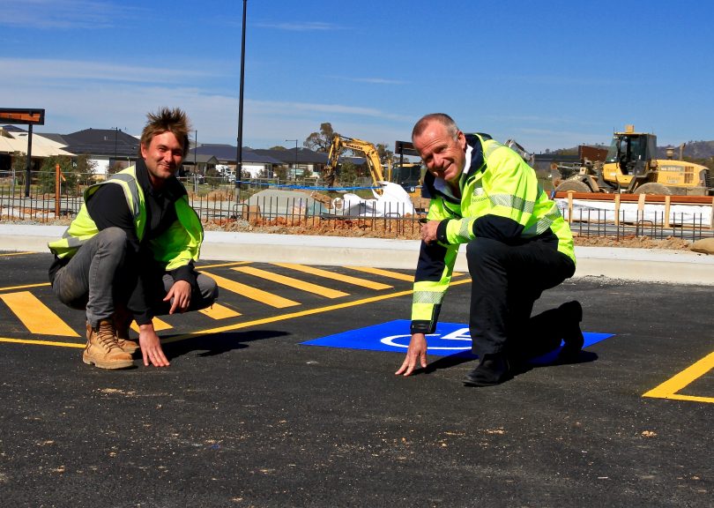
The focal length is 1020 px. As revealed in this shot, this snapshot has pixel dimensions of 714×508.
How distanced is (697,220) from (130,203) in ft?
81.7

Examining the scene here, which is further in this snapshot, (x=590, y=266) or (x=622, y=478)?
(x=590, y=266)

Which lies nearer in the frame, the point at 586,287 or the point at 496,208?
the point at 496,208

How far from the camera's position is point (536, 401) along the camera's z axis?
18.2 ft

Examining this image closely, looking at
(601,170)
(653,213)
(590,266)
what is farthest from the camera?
(601,170)

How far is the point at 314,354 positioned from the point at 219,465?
2.84 m

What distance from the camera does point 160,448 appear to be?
4.50 meters

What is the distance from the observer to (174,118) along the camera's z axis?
21.0 ft

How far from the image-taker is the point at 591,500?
3.82 metres

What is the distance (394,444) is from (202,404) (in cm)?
126

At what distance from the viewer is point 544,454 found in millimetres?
4465

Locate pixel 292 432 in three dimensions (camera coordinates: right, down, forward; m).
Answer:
(-0.31, 0.84, 4.81)

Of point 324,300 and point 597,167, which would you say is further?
point 597,167

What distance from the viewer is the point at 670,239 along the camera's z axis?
63.0ft

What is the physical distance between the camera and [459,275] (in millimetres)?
12961

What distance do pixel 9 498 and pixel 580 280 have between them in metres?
9.52

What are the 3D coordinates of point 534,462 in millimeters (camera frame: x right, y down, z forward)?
(756, 887, 4332)

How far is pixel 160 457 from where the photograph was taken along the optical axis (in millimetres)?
4355

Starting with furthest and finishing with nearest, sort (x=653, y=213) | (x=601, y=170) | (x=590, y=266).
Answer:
(x=601, y=170)
(x=653, y=213)
(x=590, y=266)

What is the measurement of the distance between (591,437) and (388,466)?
1115 millimetres

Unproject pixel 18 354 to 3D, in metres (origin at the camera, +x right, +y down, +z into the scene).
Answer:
(-2.28, 0.67, 6.84)

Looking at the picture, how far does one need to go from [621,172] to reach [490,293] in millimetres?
31332

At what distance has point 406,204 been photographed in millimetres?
26969
